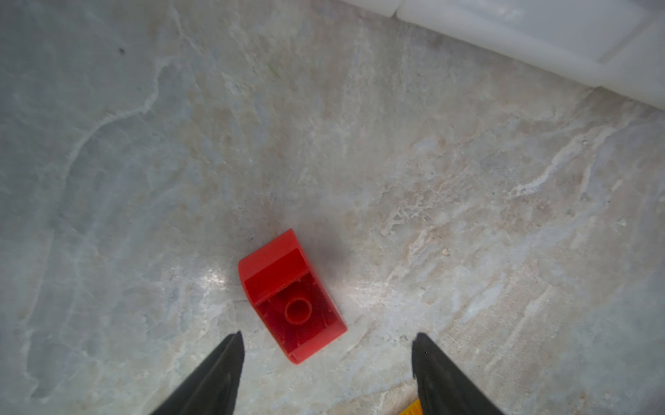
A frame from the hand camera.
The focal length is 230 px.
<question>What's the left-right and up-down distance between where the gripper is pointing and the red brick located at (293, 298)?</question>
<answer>1.7 cm left and 0.1 cm up, roughly.</answer>
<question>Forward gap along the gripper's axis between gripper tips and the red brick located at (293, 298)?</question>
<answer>2.0 cm from the fingertips.</answer>
